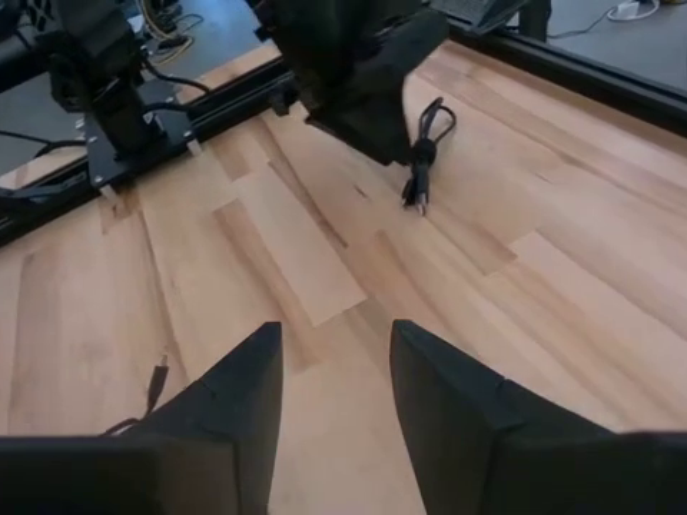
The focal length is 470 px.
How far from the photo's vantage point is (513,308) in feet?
0.954

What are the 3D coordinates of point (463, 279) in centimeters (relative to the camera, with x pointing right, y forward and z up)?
(7.7, 31.3, -1.5)

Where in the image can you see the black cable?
[421,150]

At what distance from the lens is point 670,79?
1.778 metres

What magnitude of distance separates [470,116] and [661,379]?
0.268 meters

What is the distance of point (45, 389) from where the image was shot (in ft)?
1.070

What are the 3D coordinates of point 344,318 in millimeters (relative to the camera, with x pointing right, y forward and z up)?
(0, 312, -41)

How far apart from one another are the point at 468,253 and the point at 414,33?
0.473 ft

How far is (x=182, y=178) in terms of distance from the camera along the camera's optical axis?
1.563ft

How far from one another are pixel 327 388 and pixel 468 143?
0.802ft

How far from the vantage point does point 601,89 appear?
398mm

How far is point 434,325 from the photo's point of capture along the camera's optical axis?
0.294 meters

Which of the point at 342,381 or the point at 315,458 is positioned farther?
the point at 342,381

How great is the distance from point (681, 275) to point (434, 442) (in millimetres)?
267

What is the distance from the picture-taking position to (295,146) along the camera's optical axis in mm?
465

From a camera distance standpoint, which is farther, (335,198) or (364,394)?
(335,198)

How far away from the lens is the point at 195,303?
1.153 ft

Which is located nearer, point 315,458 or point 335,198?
point 315,458
